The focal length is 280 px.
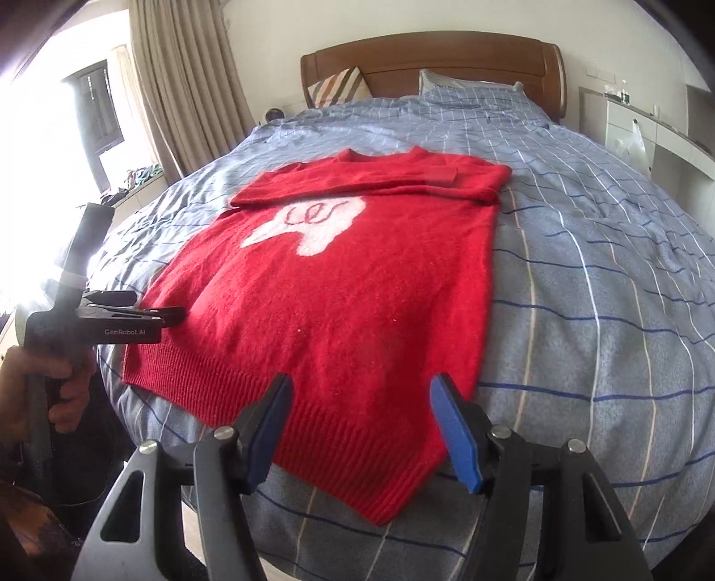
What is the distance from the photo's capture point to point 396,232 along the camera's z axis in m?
0.215

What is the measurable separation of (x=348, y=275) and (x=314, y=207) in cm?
14.6

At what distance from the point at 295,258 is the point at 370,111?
1.237 m

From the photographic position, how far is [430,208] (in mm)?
241

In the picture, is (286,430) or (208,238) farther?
(208,238)

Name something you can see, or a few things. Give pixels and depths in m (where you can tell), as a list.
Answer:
- bed (581,291): 0.143 m
- window (54,134)
- curtain (188,90)

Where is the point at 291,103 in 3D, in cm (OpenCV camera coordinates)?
(-56.4, -166.0, 174.1)

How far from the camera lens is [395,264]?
187mm

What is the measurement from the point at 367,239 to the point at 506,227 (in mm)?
121

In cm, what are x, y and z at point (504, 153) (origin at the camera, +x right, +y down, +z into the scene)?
(25.5, -27.2, 38.4)

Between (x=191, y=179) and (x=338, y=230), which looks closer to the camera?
(x=338, y=230)

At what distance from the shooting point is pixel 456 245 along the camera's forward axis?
0.620 ft

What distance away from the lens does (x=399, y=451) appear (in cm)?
12.6

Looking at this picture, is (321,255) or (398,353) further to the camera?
(321,255)

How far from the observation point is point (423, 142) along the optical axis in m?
0.489

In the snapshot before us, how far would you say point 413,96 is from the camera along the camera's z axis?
1.219 m

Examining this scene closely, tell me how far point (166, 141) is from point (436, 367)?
2.217 metres

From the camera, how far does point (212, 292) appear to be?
21.5 centimetres
